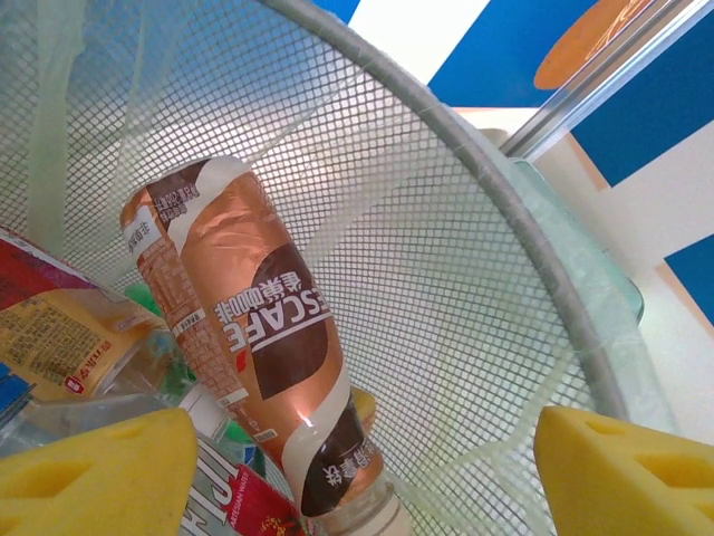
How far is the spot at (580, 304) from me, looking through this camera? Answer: 13.4cm.
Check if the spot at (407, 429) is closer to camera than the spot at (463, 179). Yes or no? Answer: No.
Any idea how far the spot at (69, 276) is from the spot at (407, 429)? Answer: 15.6cm.
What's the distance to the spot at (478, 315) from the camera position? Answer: 15.5cm.
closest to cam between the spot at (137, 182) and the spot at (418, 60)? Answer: The spot at (137, 182).
